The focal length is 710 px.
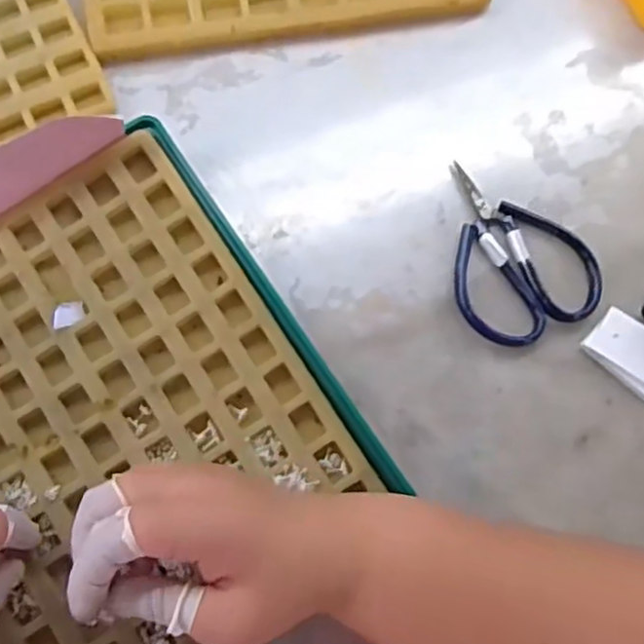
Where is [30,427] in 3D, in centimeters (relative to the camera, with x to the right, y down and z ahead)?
(-16.1, 5.8, 37.2)

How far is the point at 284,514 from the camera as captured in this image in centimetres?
29.3

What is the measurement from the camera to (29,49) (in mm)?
438

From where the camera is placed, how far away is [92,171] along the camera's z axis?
400 millimetres

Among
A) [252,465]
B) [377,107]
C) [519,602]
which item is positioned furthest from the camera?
[377,107]

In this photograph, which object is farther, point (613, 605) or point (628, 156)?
point (628, 156)

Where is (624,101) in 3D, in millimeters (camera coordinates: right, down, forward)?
(186, -138, 500)

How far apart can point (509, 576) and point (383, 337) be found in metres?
0.15

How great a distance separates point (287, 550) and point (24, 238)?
0.795 feet

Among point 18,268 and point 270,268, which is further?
point 270,268

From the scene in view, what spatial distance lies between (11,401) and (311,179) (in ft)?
0.74

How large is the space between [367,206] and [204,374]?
0.15m

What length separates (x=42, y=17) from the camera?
0.45m

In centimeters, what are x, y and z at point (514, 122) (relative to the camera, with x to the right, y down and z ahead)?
(11.8, -12.5, 48.6)

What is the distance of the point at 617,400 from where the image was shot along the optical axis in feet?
1.43

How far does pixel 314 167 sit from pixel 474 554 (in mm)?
248

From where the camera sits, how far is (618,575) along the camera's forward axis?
1.135 ft

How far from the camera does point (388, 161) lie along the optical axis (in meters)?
0.46

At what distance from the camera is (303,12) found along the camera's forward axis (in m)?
0.47

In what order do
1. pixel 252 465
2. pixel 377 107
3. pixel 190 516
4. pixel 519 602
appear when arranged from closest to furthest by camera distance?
pixel 190 516
pixel 519 602
pixel 252 465
pixel 377 107

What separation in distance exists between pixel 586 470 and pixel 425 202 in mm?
180

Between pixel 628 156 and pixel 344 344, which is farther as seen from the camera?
pixel 628 156

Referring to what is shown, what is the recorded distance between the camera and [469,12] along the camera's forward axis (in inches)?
19.56
